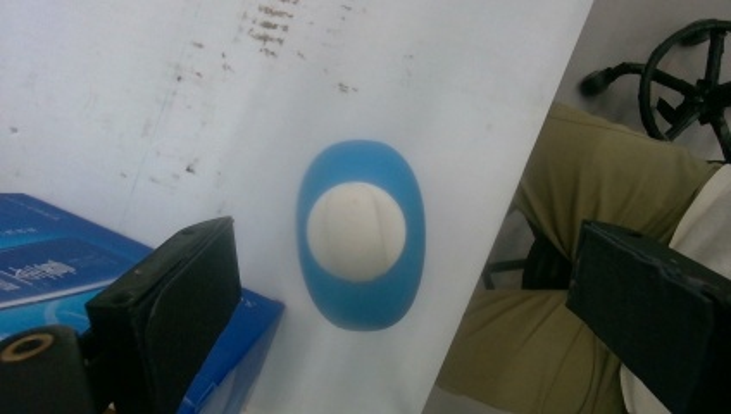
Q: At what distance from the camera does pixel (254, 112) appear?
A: around 31.0 centimeters
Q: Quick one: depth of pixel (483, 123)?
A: around 30.7 centimeters
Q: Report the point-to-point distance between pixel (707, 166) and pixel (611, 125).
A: around 11.1 centimeters
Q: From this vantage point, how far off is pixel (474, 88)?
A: around 30.6 centimeters
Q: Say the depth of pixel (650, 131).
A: around 82.1 centimeters
